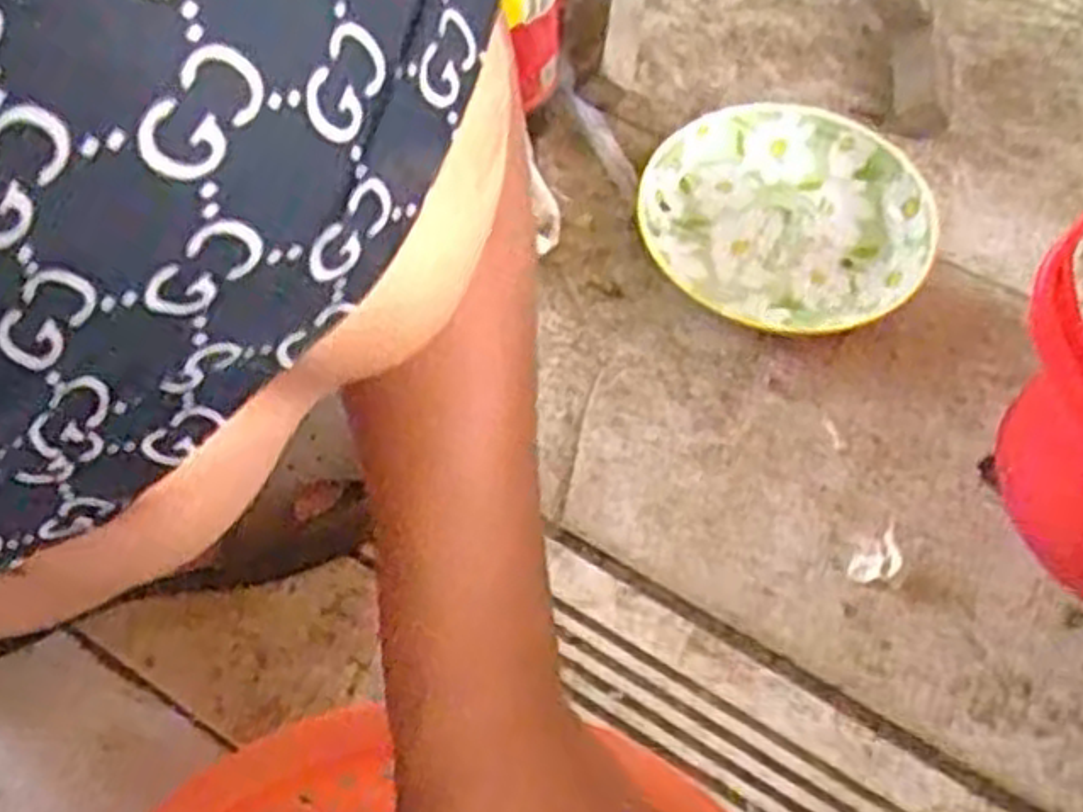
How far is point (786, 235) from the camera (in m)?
0.668
